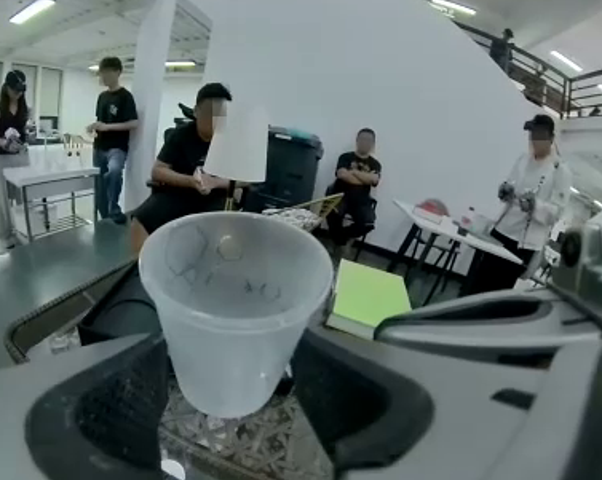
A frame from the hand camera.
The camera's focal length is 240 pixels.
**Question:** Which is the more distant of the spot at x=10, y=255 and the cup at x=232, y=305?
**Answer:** spot at x=10, y=255

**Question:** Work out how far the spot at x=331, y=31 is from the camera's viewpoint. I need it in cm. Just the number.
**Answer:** 209.9

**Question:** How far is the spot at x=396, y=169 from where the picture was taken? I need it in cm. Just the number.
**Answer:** 254.5

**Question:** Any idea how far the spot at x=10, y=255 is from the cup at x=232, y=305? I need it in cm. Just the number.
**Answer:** 202.1

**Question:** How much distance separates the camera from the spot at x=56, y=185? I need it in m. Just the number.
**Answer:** 1.145

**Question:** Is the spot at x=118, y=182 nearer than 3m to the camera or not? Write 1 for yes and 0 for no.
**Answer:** 1

